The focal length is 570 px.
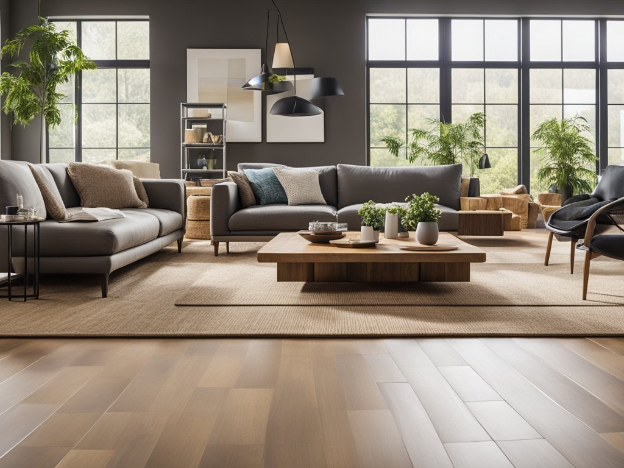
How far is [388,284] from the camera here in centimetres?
374

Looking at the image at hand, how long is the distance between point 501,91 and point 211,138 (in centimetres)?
425

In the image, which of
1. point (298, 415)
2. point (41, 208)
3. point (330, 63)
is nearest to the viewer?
point (298, 415)

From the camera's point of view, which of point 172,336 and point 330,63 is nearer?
point 172,336

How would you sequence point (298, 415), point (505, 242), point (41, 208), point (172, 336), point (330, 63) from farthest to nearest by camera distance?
point (330, 63), point (505, 242), point (41, 208), point (172, 336), point (298, 415)

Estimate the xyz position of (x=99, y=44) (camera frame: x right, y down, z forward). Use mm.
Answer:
(-2992, -2680, 8204)

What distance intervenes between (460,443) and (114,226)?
107 inches

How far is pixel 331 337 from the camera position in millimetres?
2460

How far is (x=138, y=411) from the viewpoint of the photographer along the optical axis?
1.65 metres

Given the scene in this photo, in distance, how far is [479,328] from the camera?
100 inches

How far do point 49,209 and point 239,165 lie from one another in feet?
8.99

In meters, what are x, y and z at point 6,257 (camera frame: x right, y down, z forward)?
(-1.78, 0.14, 3.41)

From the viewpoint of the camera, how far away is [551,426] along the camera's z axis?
150cm

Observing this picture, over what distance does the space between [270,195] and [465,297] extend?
287 centimetres

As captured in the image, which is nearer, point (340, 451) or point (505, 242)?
point (340, 451)

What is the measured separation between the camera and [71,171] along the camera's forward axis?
4.69 m

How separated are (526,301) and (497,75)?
606cm

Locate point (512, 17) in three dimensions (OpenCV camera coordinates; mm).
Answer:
(2881, -3117, 8139)

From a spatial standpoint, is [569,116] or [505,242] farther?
[569,116]

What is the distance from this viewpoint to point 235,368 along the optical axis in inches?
80.7

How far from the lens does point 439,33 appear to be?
8.24 m

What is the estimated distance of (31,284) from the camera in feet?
12.7

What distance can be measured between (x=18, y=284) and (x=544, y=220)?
653 centimetres
